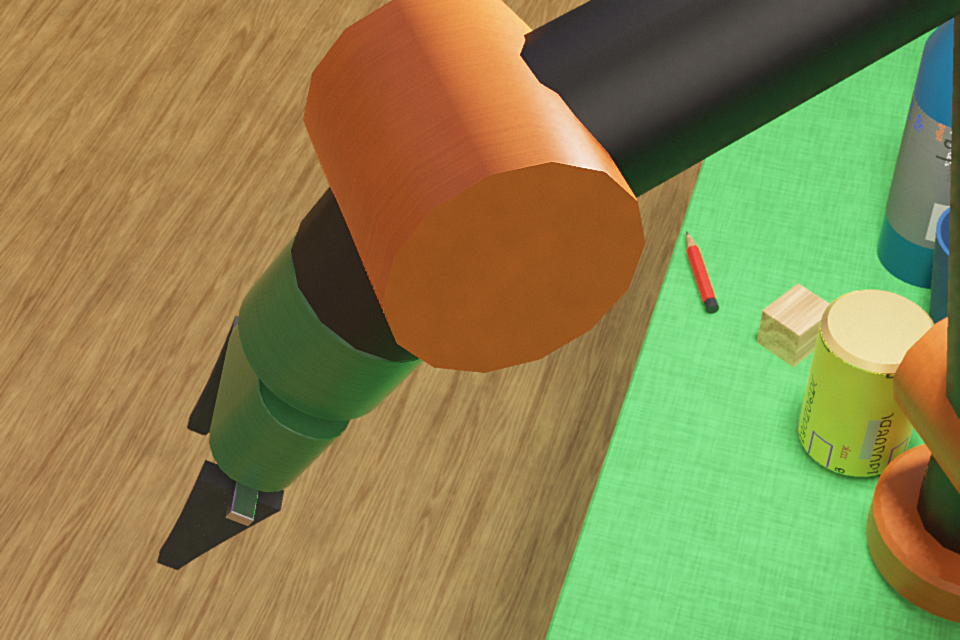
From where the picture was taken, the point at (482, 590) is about 6.3 feet away.
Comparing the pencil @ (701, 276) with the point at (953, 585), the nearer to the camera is the point at (953, 585).
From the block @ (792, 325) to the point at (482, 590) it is 2.8 feet.
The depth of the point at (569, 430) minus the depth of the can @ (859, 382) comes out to 3.4 feet.
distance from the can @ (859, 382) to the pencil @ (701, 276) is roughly 0.7 feet
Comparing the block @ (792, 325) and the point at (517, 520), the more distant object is the point at (517, 520).
